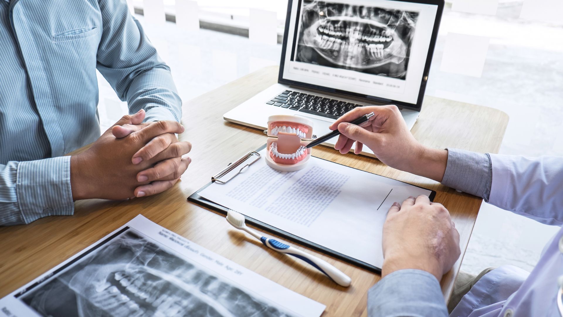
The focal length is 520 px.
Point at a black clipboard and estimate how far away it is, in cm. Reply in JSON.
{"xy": [274, 229], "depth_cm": 68.1}
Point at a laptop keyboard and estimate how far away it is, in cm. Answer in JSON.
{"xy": [312, 104], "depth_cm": 102.8}
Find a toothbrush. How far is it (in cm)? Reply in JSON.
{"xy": [290, 250], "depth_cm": 63.8}
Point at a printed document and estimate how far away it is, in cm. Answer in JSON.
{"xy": [317, 203], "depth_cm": 73.6}
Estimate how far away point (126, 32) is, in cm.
101.5
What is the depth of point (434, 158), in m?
0.804
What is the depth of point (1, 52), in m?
0.810
